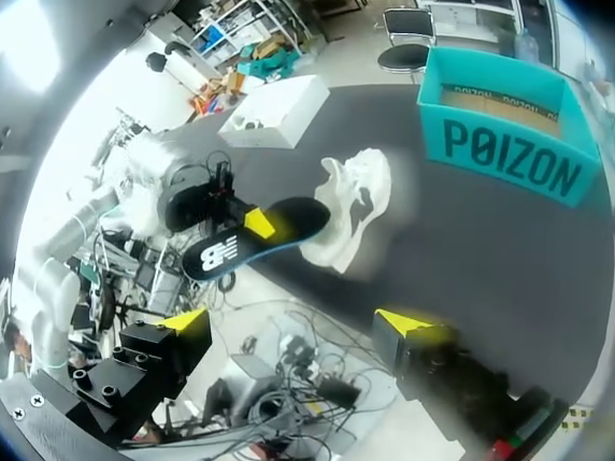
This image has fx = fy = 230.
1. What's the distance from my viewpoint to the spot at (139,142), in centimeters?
33.9 cm
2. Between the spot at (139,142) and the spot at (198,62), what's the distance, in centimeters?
515.8 cm
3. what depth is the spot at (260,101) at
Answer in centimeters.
78.1 cm
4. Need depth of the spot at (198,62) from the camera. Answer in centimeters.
353.9 cm
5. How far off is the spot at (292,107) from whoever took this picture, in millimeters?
628 mm
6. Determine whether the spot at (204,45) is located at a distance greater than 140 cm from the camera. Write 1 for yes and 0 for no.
1
